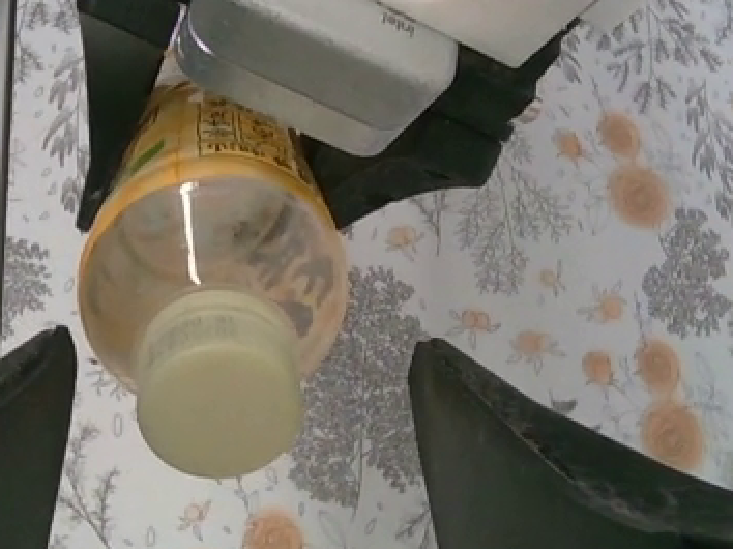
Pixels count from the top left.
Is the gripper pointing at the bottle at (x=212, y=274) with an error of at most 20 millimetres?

yep

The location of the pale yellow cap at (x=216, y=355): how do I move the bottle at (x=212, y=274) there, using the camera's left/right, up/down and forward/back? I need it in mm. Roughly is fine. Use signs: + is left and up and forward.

(-2, -13, -21)

